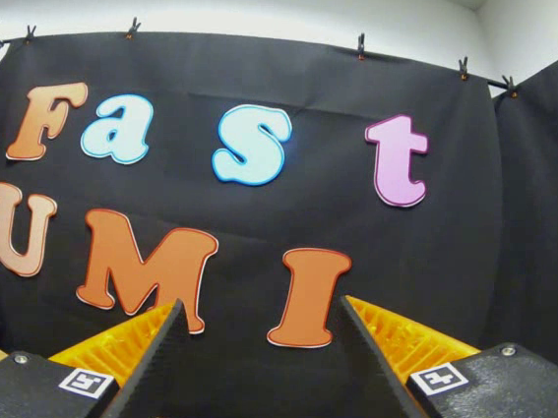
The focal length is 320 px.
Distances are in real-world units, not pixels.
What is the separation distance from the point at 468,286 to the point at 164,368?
2.557 ft

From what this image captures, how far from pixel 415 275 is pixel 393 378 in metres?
0.660

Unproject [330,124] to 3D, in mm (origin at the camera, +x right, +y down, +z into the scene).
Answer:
(121, -219, 699)

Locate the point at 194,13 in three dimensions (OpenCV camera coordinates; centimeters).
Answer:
(-41.6, -109.1, 123.8)

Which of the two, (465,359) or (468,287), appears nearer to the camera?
(465,359)

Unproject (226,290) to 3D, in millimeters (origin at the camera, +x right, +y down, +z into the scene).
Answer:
(-104, 193, 624)

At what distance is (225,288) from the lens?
62.4 cm

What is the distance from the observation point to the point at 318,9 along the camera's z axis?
4.182 feet

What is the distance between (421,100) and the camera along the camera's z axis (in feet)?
2.403

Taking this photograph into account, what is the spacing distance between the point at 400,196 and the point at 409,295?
262mm

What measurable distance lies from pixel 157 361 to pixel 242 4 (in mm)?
1671

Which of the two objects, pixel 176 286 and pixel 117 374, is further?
pixel 176 286

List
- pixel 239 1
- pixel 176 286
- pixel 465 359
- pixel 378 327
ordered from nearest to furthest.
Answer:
1. pixel 465 359
2. pixel 378 327
3. pixel 176 286
4. pixel 239 1

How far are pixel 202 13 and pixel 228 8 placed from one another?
0.138 meters

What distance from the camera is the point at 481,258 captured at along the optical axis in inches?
26.65

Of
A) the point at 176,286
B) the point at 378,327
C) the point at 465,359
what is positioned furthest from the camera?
the point at 176,286

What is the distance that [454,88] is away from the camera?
74.5 centimetres

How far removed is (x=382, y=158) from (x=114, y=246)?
63.8cm

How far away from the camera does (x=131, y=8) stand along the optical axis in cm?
120.4

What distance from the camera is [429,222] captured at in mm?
682

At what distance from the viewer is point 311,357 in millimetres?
635

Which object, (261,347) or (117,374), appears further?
(261,347)

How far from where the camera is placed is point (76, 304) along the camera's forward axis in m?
0.611
